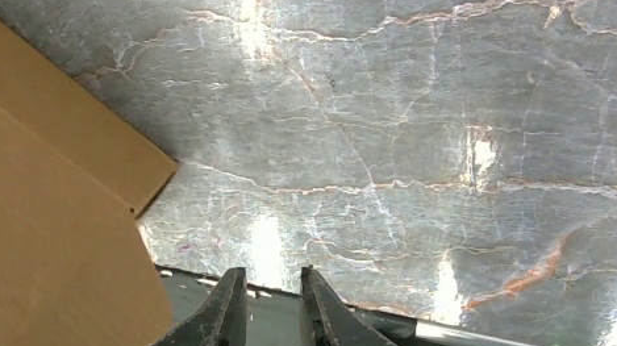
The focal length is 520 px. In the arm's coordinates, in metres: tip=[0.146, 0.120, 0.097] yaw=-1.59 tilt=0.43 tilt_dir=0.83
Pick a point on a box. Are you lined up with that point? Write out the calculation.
Box: at (5, 184)
Where the gripper would land: (340, 148)
Gap right in the image ≈ -0.101 m
Gap up in the image ≈ 0.009 m, ignoring height (the point only appears below the landing spot because of the viewpoint)
Image right, in the arm's axes = (cos(yaw), sin(yaw)) = (cos(-1.59), sin(-1.59)) = (-0.019, -1.000)
Image up, in the arm's axes = (-sin(yaw), cos(yaw)) = (1.000, -0.019)
Move = gap right * image right + gap up * image up = -0.101 * (-0.019, -1.000) + 0.009 * (1.000, -0.019) = (0.011, 0.101) m
Goal = tip + move = (0.146, 0.120) + (0.011, 0.101) = (0.157, 0.221) m
Distance to move = sqrt(0.011^2 + 0.101^2) = 0.102 m
Lined up (within 0.02 m)? 0.102 >= 0.02, so no
